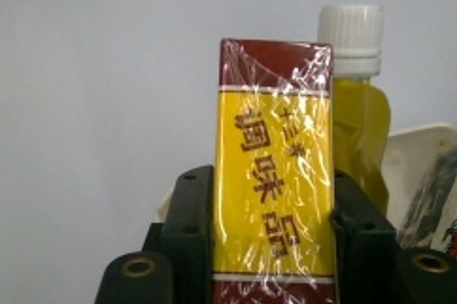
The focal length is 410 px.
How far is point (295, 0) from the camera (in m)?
0.356
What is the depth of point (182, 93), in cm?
32.1
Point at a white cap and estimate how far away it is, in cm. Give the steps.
Location: (350, 23)
Edges: (323, 41), (380, 41)
Size in pixels = 380 − 323 = 57 px
Actual size ≈ 1.7 cm
Distance from the camera = focal length × actual size / size in pixels = 410 × 1.7 / 57 = 12.2 cm
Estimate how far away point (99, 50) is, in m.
0.319
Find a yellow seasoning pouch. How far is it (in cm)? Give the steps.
Location: (274, 295)
Edges: (214, 192), (331, 192)
Size in pixels = 331 − 214 = 117 px
Actual size ≈ 2.5 cm
Distance from the camera = focal length × actual size / size in pixels = 410 × 2.5 / 117 = 8.8 cm
